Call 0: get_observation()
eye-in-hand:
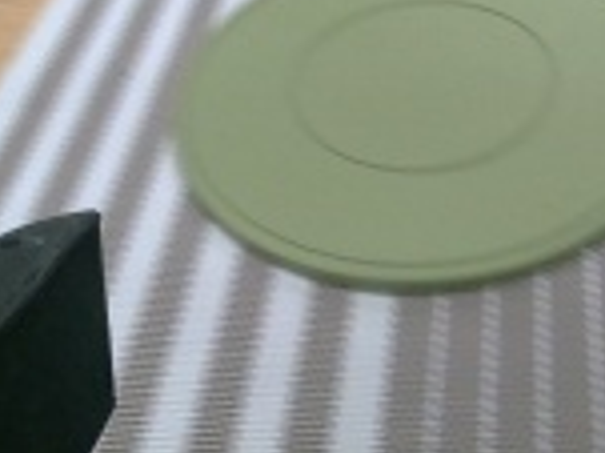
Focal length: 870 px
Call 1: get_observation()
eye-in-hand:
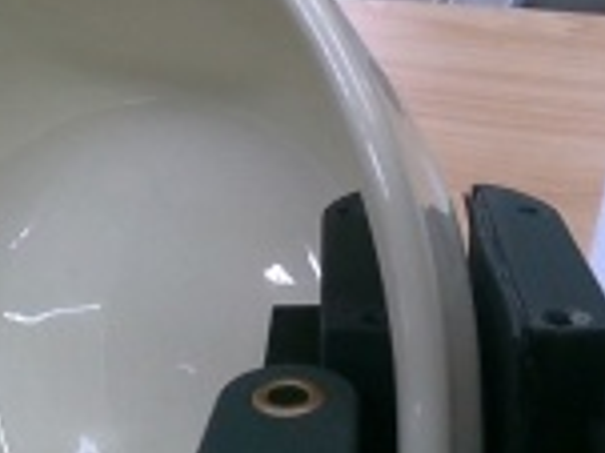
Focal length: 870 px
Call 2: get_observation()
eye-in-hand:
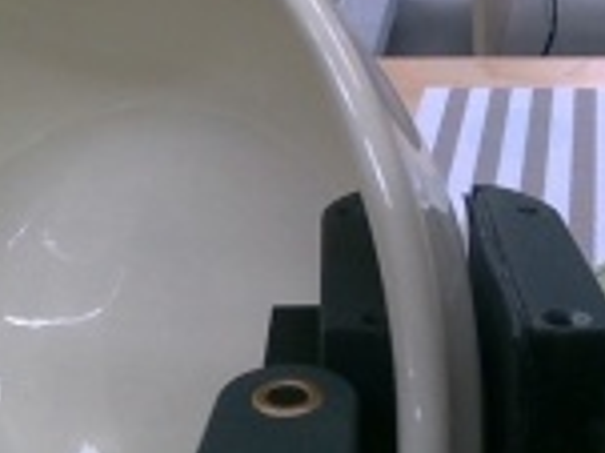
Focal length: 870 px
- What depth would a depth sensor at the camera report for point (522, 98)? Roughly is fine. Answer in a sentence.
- From where the picture was taken, point (522, 98) is about 46 centimeters away.
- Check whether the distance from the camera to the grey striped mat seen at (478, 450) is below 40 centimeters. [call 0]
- Yes.
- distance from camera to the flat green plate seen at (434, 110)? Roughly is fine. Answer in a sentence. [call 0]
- The flat green plate seen at (434, 110) sits 27 centimeters from the camera.
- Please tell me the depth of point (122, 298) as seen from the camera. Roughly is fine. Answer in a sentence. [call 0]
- Point (122, 298) lies at roughly 24 centimeters from the camera.
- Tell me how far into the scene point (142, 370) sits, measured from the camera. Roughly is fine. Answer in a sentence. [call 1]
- Point (142, 370) sits 17 centimeters from the camera.
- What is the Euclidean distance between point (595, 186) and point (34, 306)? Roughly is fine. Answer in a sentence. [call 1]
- The estimated distance from point (34, 306) to point (595, 186) is 27 centimeters.
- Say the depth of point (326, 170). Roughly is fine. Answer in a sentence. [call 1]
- The depth of point (326, 170) is 16 centimeters.
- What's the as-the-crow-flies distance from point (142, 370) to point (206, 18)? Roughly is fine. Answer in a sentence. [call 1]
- Taking depth into account, point (142, 370) and point (206, 18) are 7 centimeters apart.
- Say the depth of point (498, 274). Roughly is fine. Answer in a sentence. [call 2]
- In camera coordinates, point (498, 274) has a depth of 8 centimeters.
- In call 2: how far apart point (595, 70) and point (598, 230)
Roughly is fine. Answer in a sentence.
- The straight-line distance between point (595, 70) and point (598, 230) is 15 centimeters.
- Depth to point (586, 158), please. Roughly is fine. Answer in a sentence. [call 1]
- Seen from the camera, point (586, 158) lies at a depth of 40 centimeters.
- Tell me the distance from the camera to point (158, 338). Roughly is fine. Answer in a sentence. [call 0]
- The picture puts point (158, 338) at a depth of 23 centimeters.
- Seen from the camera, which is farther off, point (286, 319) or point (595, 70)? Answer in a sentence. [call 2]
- Measured from the camera, the farther of point (286, 319) and point (595, 70) is point (595, 70).
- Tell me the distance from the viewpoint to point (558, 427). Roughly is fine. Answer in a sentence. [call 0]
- The distance between the lens and point (558, 427) is 20 centimeters.
